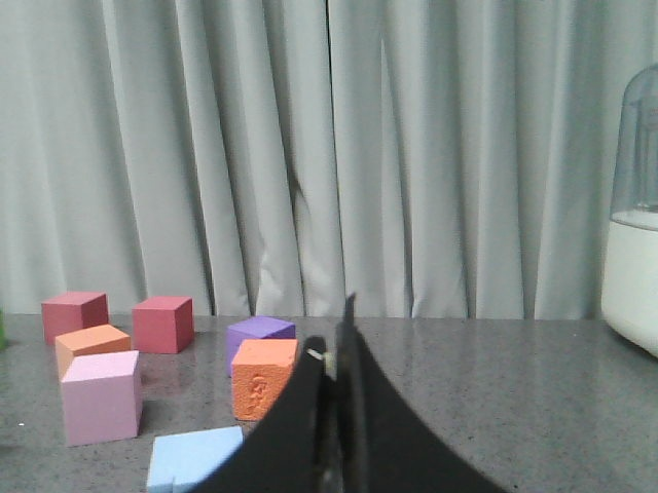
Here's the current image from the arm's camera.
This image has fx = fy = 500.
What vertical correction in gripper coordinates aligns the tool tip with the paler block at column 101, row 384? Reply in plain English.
For the arm to point straight at the paler block at column 101, row 384, its up/down shift in the gripper's own frame is 0.214 metres down.
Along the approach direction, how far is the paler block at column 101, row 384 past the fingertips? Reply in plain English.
Projected onto the approach axis, the distance from the fingertips to the paler block at column 101, row 384 comes to 0.280 metres.
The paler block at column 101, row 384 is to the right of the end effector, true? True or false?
false
